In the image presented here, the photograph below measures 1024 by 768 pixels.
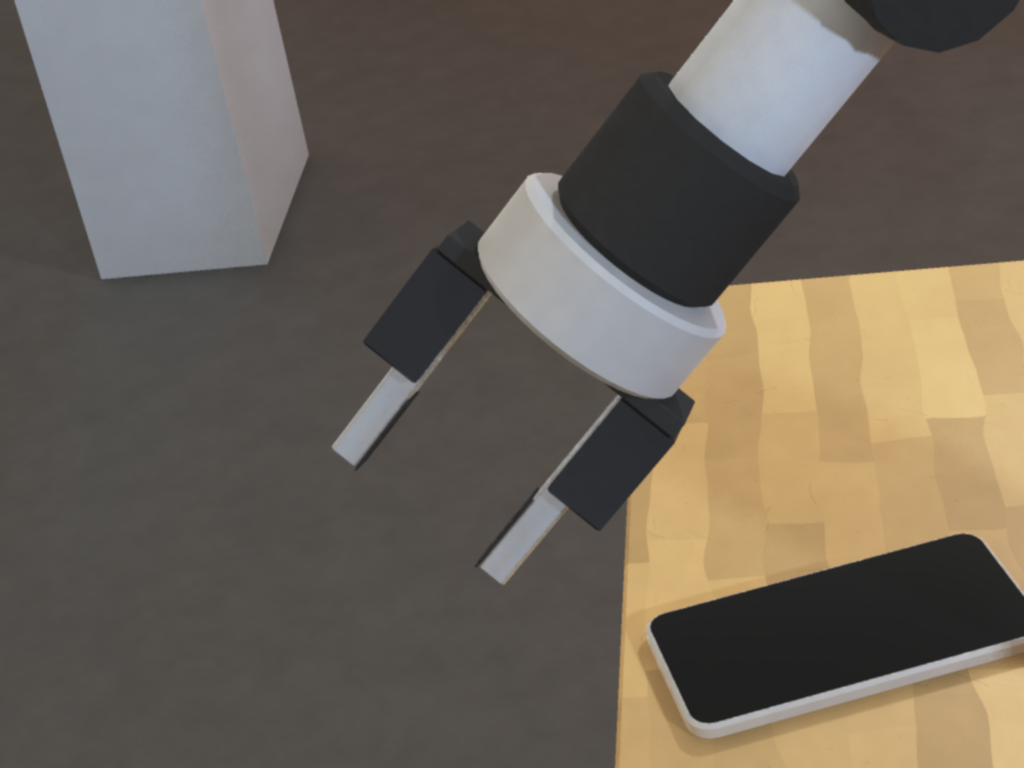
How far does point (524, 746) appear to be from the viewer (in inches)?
70.27

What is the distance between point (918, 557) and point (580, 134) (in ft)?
7.029

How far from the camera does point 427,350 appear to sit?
20.90 inches

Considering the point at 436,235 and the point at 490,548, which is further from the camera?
the point at 436,235

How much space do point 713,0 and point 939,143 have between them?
71.6 centimetres

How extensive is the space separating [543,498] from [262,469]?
173.8cm

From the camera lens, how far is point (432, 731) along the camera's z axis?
1.821 m

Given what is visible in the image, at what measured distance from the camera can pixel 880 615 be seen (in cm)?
78.0

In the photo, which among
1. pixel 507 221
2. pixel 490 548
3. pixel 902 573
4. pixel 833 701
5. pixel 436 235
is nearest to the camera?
pixel 507 221

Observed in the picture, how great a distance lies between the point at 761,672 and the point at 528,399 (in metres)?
1.534

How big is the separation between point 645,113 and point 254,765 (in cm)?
143.3

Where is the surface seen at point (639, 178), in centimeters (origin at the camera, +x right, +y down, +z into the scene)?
(3.4, -5.5, 48.8)

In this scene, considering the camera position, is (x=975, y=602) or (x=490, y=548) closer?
(x=490, y=548)

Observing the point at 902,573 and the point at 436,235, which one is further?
the point at 436,235

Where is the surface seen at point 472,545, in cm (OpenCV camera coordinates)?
(-4.4, 18.1, 206.1)

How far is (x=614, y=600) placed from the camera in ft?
6.385

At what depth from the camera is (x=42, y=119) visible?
326.9 centimetres

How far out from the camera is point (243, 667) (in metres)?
1.944

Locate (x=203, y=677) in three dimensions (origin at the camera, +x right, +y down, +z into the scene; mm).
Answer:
(-326, 310, 1940)

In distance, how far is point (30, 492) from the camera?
2281 mm

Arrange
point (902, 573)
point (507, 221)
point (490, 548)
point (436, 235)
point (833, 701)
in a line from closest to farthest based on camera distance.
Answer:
1. point (507, 221)
2. point (490, 548)
3. point (833, 701)
4. point (902, 573)
5. point (436, 235)

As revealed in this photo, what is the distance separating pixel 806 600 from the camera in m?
0.795

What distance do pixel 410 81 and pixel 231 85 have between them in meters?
0.645
